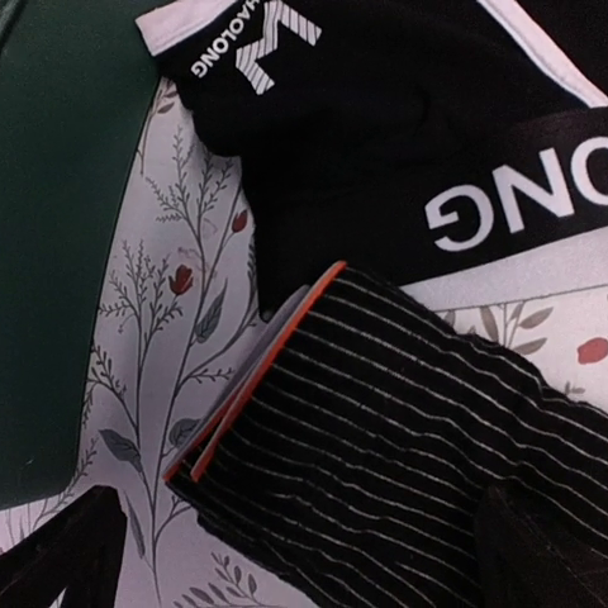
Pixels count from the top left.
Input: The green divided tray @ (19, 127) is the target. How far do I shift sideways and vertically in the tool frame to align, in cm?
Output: left: 9.6 cm; up: 8.9 cm
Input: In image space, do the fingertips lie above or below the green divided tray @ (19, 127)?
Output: below
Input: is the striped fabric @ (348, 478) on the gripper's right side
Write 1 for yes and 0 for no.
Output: 1
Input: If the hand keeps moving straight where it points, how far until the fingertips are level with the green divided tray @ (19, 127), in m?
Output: 0.069 m
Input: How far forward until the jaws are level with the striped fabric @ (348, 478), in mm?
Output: 8 mm
